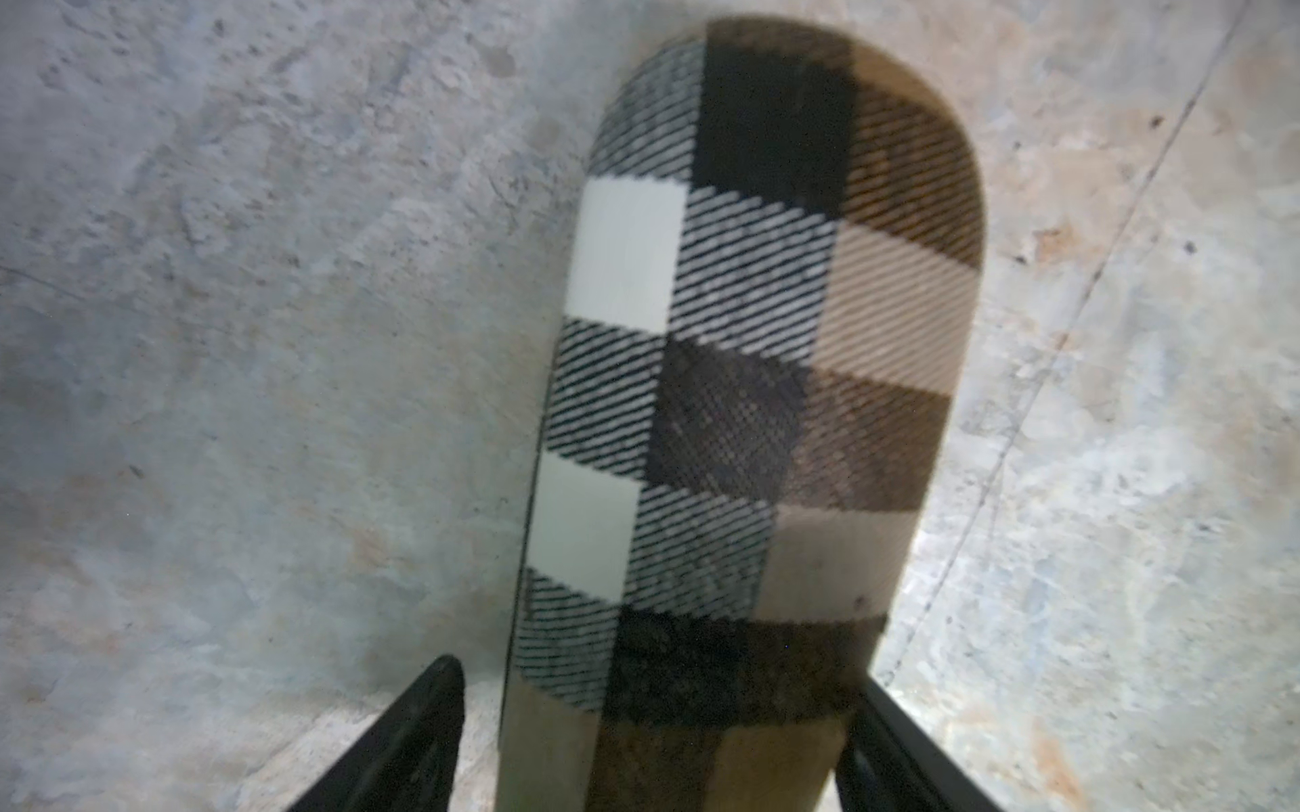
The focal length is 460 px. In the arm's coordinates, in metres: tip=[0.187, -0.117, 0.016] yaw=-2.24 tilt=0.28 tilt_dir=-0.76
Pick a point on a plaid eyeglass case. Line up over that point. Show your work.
Plaid eyeglass case: at (760, 366)
Going straight down, the gripper lands at: (640, 638)
Gap right in the image ≈ 0.013 m
Gap up in the image ≈ 0.063 m
Image right, in the arm's axes = (cos(yaw), sin(yaw)) = (cos(-2.24), sin(-2.24)) = (-0.620, -0.784)
Image up, in the arm's axes = (-sin(yaw), cos(yaw)) = (0.784, -0.620)
Move = gap right * image right + gap up * image up = 0.013 * (-0.620, -0.784) + 0.063 * (0.784, -0.620) = (0.041, -0.049) m
Goal = tip + move = (0.187, -0.117) + (0.041, -0.049) = (0.228, -0.166) m
Length of the move = sqrt(0.041^2 + (-0.049)^2) = 0.064 m
Lined up before the move (within 0.02 m)? 0.064 >= 0.02, so no
